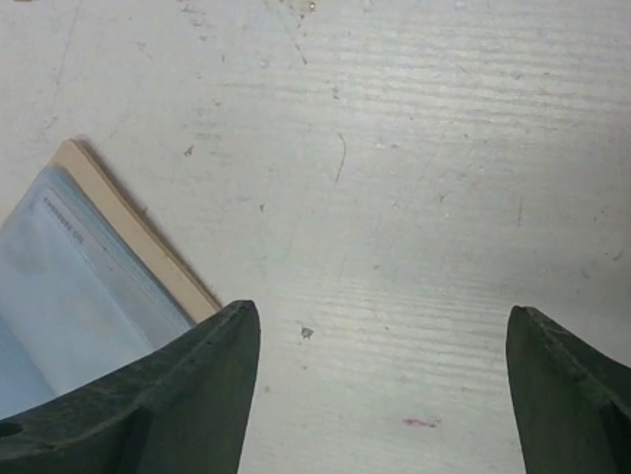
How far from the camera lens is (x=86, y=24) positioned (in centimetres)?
27.3

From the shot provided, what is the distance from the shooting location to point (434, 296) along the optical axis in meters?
0.231

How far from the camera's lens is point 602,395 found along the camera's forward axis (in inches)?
3.30

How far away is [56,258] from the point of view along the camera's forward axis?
28.6cm

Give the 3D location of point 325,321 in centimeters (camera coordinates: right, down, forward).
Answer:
(0.5, 3.3, 24.9)

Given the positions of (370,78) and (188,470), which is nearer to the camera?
(188,470)

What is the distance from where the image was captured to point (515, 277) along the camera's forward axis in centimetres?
21.8

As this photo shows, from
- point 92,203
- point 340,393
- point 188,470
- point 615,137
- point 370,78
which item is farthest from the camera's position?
point 92,203

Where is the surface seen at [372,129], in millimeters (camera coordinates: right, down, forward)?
(21, -39, 232)

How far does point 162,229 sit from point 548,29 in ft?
0.558

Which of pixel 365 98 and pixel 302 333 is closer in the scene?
pixel 365 98

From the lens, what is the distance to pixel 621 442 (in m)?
0.072

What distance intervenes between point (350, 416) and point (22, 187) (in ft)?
0.583

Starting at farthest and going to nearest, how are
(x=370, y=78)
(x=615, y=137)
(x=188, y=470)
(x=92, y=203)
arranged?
(x=92, y=203), (x=370, y=78), (x=615, y=137), (x=188, y=470)

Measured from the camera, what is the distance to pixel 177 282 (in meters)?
0.267

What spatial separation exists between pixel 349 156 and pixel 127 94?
0.099m

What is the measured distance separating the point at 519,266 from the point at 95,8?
0.653 ft

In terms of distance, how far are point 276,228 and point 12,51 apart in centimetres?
14.3

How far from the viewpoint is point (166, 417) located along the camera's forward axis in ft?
0.296

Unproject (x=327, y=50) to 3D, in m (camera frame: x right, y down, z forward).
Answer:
(0.005, -0.069, 0.234)

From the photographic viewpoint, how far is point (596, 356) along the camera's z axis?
3.99 inches

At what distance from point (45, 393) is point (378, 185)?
185 millimetres

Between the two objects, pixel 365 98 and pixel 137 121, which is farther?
pixel 137 121
